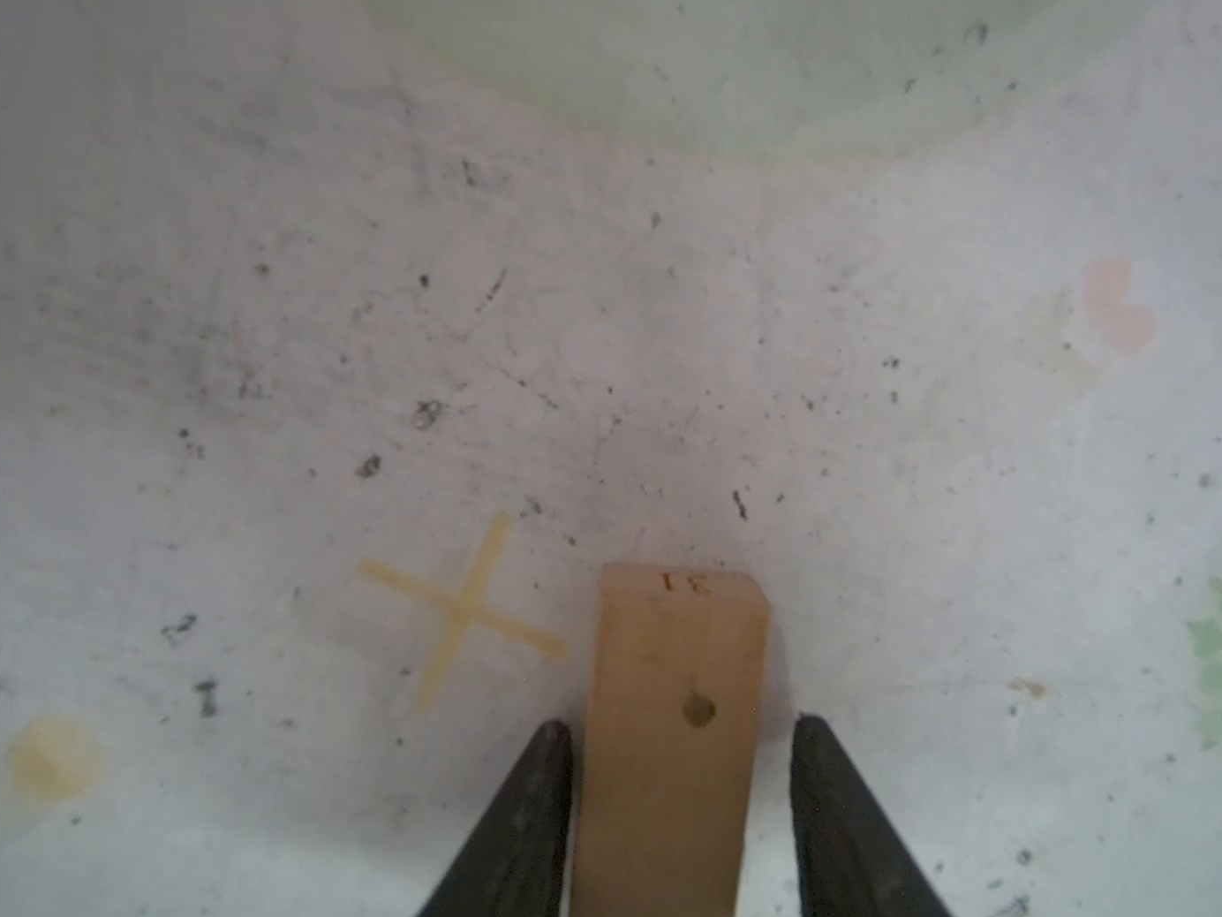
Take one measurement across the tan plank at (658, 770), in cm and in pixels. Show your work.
Actual span ≈ 2.4 cm
Edges: (583, 763), (749, 780)
Span in the image = √((749 − 583)² + (780 − 763)²) = 167 px
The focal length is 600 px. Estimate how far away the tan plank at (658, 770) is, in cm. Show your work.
Distance from the camera = focal length × actual span / span in the image = 600 × 2.4 / 167 = 8.6 cm
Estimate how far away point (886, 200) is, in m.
0.097
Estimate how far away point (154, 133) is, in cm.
8.4
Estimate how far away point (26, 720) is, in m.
0.089
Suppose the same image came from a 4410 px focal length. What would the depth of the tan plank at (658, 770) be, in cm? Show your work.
Distance from the camera = focal length × actual span / span in the image = 4410 × 2.4 / 167 = 63.4 cm
